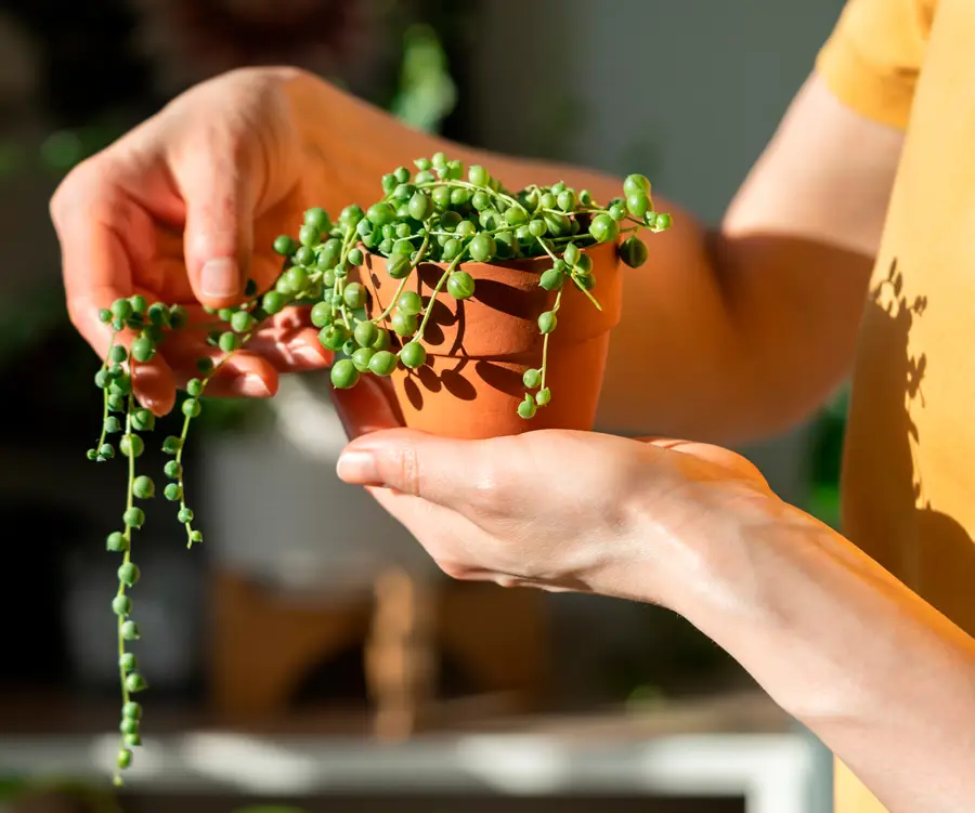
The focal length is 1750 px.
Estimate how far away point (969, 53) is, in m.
0.56
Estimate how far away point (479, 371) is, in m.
0.54
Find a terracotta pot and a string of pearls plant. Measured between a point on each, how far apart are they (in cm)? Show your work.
Terracotta pot: at (503, 345), depth ≈ 53.1 cm
String of pearls plant: at (343, 317), depth ≈ 53.5 cm
Offset across the image ≈ 4.9 cm
Depth offset = 53.5 - 53.1 = 0.4 cm
Distance = √(offset across the image² + depth offset²) = √(4.9² + 0.4²) = 4.9 cm
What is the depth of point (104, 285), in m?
0.57
